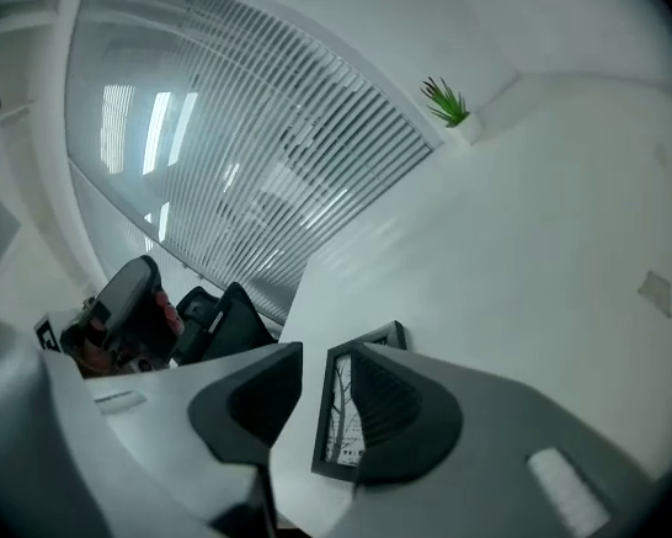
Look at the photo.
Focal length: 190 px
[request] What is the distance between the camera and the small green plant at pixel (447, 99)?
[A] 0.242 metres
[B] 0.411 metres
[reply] A
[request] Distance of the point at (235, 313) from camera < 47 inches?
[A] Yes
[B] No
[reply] A
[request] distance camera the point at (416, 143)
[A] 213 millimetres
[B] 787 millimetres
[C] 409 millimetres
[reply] C
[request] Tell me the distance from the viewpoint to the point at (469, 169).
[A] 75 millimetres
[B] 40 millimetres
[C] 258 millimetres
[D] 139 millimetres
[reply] C
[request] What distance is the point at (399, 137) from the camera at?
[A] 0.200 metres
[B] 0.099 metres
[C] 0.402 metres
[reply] C
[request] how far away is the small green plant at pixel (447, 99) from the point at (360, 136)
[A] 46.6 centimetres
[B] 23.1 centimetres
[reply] B
